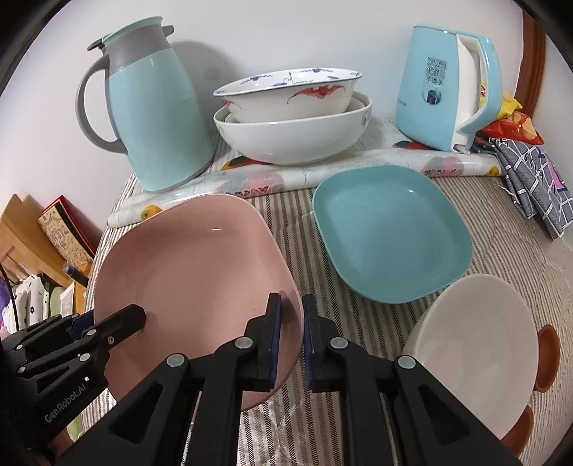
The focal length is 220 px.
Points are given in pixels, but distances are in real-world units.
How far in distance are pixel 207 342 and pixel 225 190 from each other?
15.8cm

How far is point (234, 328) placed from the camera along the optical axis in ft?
0.42

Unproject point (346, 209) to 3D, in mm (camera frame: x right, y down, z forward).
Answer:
(55, -34, 211)

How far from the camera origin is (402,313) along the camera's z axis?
0.16m

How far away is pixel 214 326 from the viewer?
0.428 ft

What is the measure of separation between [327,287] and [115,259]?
176 mm

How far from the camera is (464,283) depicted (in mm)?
107

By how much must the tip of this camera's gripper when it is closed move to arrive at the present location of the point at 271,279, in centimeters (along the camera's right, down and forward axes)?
(-1.3, -1.5, 0.4)

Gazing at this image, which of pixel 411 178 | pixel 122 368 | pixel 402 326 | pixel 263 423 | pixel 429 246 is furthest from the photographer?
pixel 411 178

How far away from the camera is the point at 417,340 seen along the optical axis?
95 millimetres

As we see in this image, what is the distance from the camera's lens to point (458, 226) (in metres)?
0.17

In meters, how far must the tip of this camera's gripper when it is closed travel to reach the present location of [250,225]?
0.06

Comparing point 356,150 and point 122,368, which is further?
point 356,150

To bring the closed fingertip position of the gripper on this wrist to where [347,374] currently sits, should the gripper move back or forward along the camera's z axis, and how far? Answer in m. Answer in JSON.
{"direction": "back", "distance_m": 0.068}

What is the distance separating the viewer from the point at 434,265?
17.0 cm

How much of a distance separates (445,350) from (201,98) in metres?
0.46

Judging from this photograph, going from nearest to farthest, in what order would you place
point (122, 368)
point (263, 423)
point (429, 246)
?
point (122, 368) < point (263, 423) < point (429, 246)

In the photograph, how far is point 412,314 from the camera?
156 millimetres

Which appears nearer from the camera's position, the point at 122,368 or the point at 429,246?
the point at 122,368

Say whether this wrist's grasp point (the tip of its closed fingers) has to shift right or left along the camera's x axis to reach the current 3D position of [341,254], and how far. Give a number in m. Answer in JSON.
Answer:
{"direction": "right", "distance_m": 0.041}

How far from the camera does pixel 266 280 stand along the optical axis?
0.446ft

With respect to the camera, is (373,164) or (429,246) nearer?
(429,246)

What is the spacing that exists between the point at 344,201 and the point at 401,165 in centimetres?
8.9

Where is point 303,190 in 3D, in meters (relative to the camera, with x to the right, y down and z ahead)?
(0.014, -0.059, 0.240)

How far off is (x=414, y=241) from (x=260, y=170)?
181mm

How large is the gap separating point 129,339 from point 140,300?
33 millimetres

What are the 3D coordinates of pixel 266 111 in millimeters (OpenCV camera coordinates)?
(-23, -127, 184)
